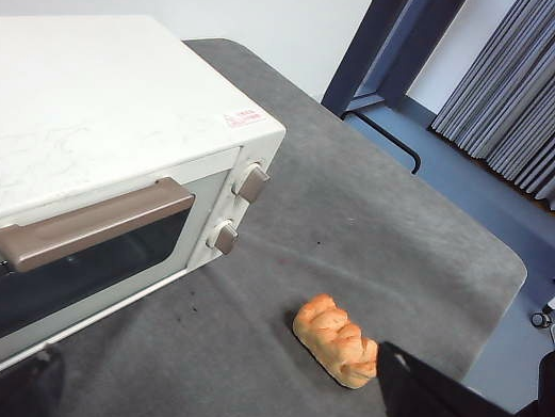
Q: Should the operator aim the camera further left or right to push the handle @ (30, 246) out of the frame sooner?
A: right
Q: Fill the blank with right or left so the sentence is correct for the camera view: 'The gripper is not to the ___ of the golden-orange bread @ (347, 354).'
A: right
Q: To centre the handle @ (30, 246) in the photo, should the camera be panned left or right?
A: left
Q: Reading the photo row by row from the bottom, which of the handle @ (30, 246) or the golden-orange bread @ (347, 354) would you reach first?
A: the golden-orange bread
